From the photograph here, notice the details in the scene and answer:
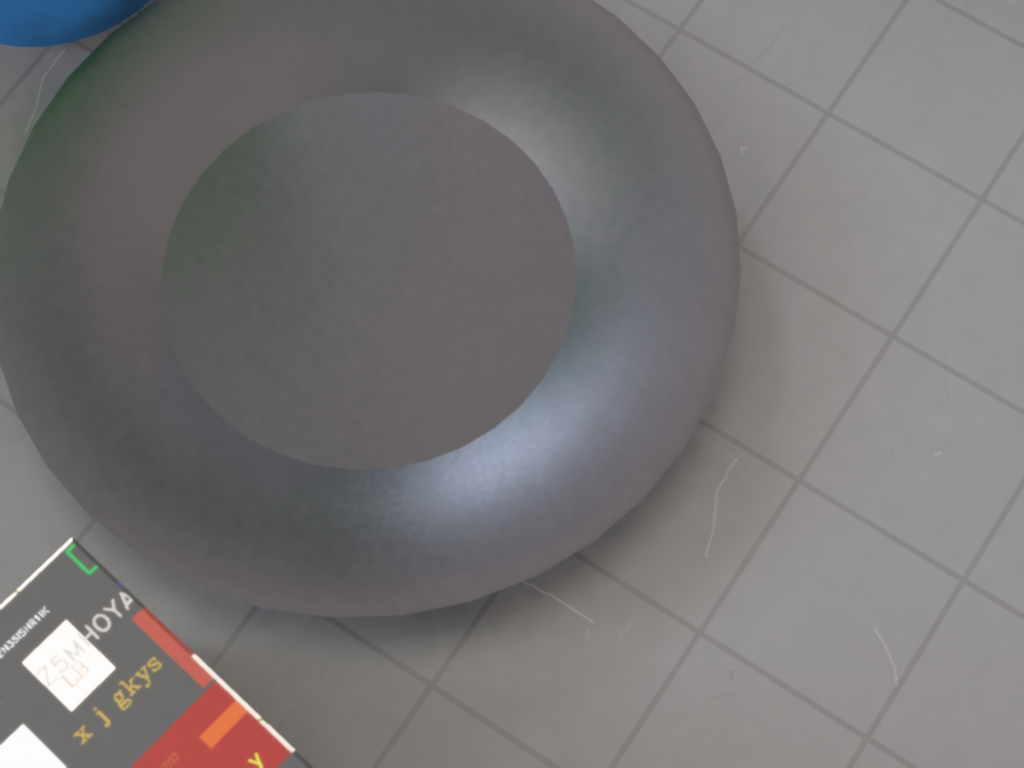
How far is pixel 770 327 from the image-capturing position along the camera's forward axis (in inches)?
19.28

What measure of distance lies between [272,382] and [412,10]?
0.10 meters

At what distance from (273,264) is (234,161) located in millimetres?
29

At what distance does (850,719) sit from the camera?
455mm

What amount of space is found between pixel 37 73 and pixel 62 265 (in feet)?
0.20

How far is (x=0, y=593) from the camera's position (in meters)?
0.47

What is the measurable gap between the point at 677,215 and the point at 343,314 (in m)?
0.08

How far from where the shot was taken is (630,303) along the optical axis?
18.95 inches

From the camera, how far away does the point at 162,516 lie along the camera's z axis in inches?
18.11

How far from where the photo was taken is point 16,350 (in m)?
0.47

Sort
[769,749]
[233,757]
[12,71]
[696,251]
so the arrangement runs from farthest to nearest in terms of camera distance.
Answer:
[12,71], [696,251], [769,749], [233,757]

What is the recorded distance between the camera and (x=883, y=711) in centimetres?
45.6

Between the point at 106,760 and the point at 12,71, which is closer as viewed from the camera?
the point at 106,760

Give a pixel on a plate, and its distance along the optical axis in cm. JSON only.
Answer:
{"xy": [365, 291], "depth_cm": 49.0}

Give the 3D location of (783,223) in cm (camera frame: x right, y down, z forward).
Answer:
(6.4, -3.8, 50.0)

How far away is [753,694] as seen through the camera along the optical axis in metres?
0.46

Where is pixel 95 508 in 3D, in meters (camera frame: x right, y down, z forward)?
(-0.091, 0.027, 0.459)
